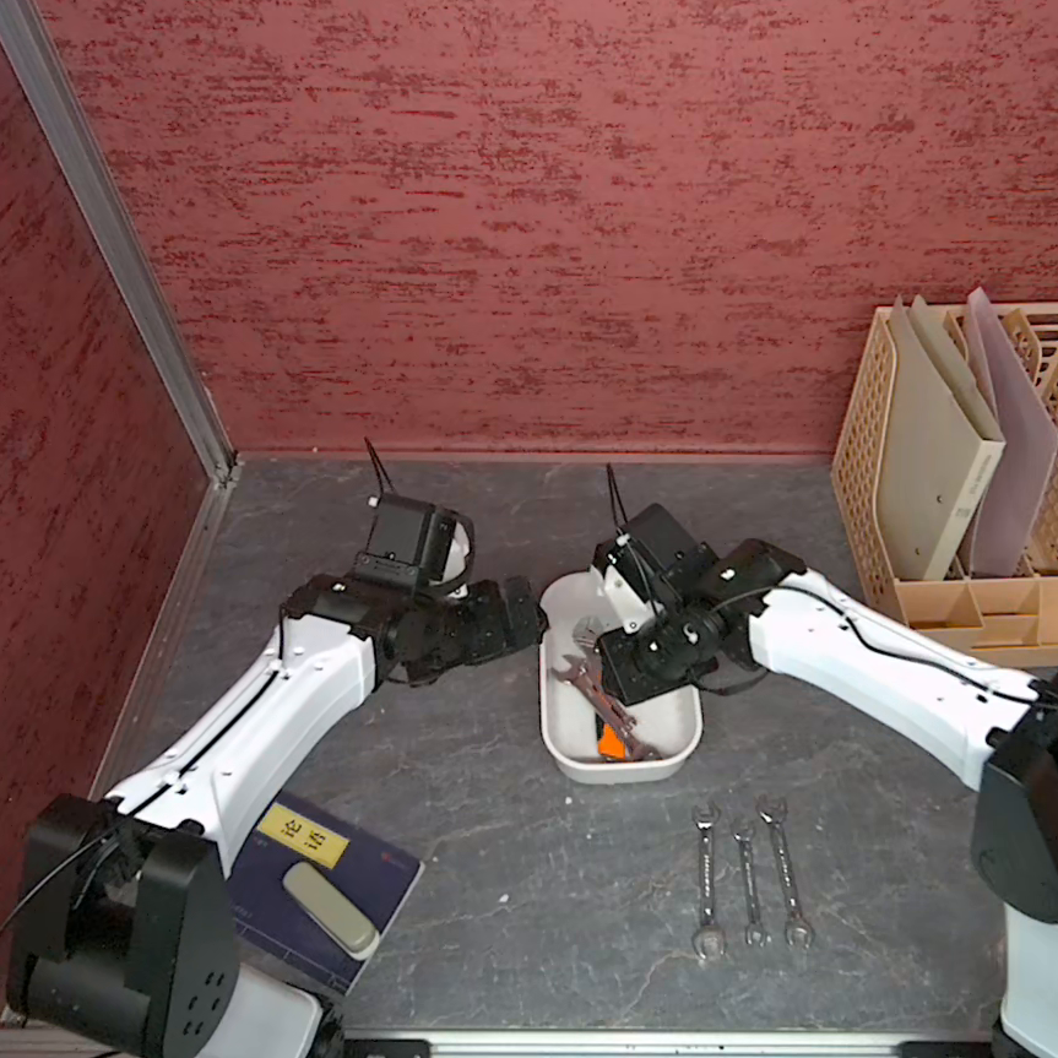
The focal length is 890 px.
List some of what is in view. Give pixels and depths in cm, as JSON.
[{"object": "long silver combination wrench", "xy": [707, 943], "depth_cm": 83.1}, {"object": "purple file folder", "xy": [1004, 529], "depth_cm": 100.8}, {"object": "beige file folder", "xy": [942, 462], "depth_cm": 86.5}, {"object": "dark blue book", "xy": [367, 874], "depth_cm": 86.6}]
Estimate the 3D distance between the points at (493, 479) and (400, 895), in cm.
55.7
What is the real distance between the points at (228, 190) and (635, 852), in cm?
82.7
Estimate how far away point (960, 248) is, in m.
1.021
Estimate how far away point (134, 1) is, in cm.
82.1
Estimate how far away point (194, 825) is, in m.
0.447
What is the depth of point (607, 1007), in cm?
80.1
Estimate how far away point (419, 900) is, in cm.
85.7
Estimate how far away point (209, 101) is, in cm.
89.1
